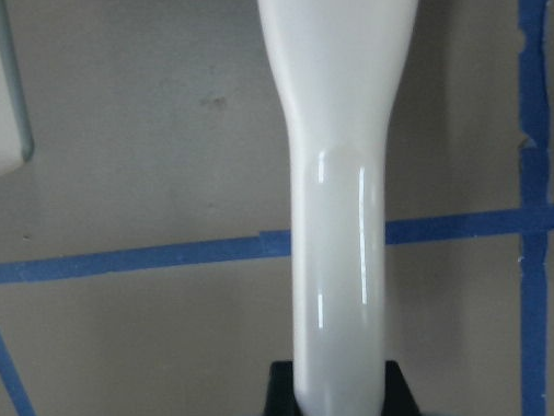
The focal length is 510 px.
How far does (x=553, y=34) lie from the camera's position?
15.7 centimetres

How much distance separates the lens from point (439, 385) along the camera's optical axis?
215mm

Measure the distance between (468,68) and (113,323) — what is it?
0.589 feet

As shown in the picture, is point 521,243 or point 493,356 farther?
point 493,356

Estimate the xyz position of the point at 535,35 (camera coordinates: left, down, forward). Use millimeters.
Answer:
(-83, -55, 157)

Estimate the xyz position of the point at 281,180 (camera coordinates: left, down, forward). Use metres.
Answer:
(-0.002, -0.010, 0.190)

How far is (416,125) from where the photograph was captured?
0.174 metres

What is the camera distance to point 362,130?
0.387 ft

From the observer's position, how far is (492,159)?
0.573ft

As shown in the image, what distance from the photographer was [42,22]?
7.16 inches

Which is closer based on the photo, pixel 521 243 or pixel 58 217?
pixel 521 243

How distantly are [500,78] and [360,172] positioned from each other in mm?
79

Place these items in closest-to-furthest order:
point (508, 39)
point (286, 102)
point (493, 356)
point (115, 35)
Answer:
point (286, 102) < point (508, 39) < point (115, 35) < point (493, 356)

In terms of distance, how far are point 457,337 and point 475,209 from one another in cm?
5.7

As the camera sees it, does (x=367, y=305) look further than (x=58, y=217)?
No

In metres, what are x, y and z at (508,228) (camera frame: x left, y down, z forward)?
(-0.086, 0.008, 0.184)

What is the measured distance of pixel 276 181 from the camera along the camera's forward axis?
7.49 inches

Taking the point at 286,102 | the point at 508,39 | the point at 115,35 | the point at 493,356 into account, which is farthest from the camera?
the point at 493,356

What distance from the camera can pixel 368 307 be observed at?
124 mm

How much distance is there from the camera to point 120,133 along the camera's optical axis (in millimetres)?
193

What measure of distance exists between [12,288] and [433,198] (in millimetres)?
185

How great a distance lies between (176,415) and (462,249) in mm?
155
